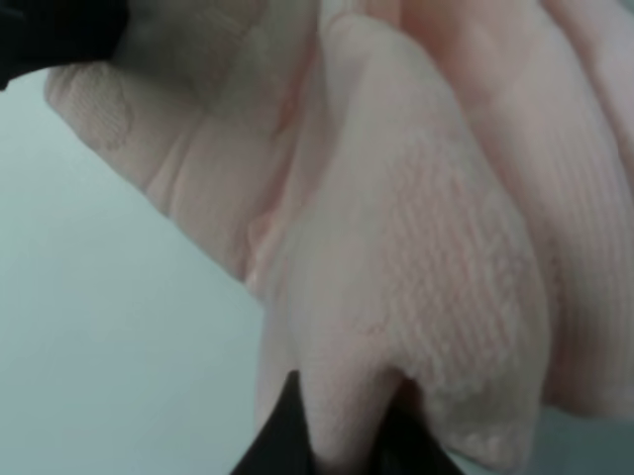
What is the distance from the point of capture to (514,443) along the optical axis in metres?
0.092

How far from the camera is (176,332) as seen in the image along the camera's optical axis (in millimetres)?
232

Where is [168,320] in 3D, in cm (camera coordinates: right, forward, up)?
(-5.7, 23.3, -3.0)

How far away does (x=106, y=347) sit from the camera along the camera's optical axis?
9.79 inches

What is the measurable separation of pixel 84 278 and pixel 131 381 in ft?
0.153

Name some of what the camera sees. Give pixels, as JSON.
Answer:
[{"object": "pink towel", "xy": [416, 219]}]

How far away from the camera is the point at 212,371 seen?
0.227 metres

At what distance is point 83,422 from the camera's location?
257 millimetres

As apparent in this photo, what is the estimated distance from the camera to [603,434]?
17.0 cm

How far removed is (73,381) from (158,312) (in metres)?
0.057

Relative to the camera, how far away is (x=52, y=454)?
0.268 metres

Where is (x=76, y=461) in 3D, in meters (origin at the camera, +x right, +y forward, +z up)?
(-0.104, 0.262, -0.095)

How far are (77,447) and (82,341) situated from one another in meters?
0.048

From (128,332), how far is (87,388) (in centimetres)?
3.5

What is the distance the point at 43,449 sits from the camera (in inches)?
10.63
